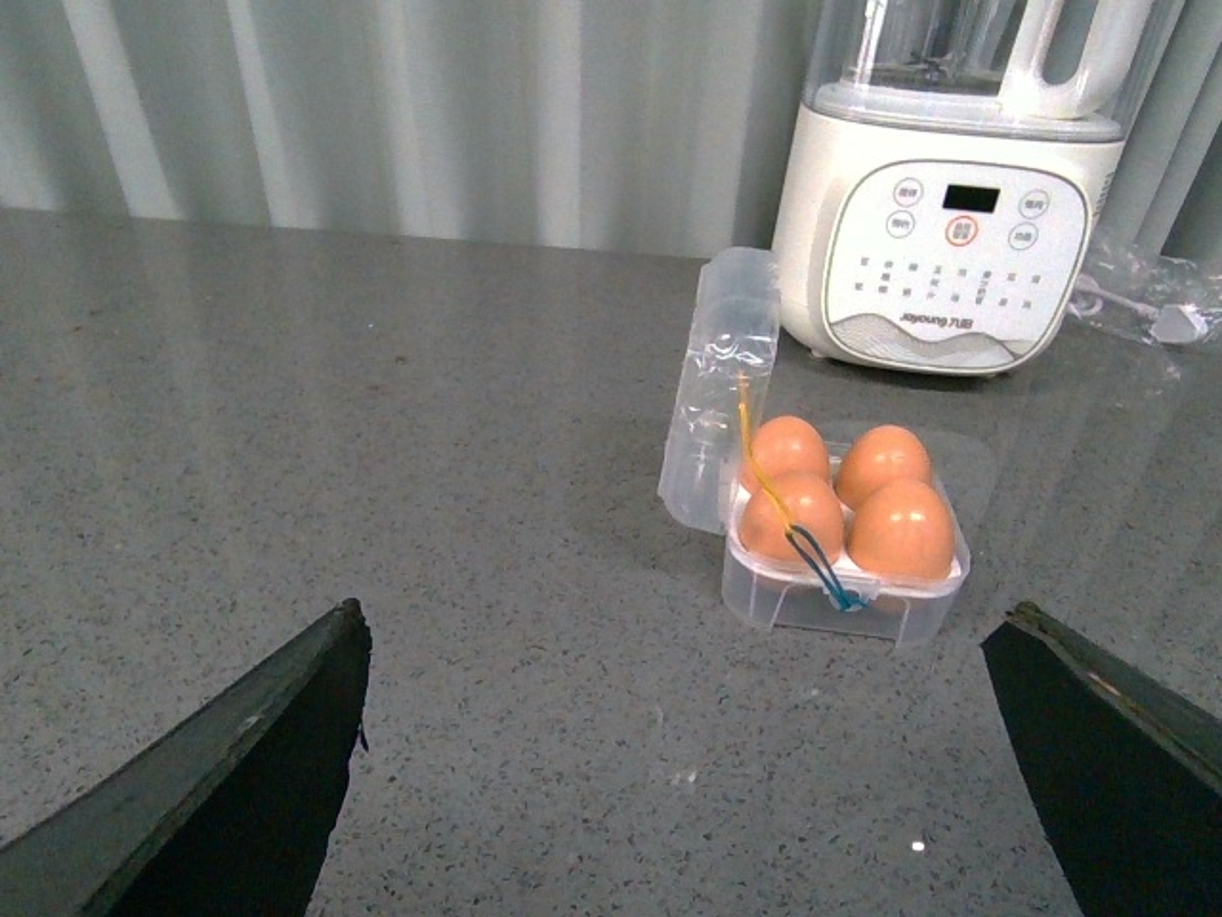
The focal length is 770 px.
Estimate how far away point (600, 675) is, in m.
0.304
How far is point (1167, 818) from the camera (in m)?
0.073
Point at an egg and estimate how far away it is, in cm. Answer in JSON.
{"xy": [902, 533], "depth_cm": 30.5}
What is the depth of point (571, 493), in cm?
40.9
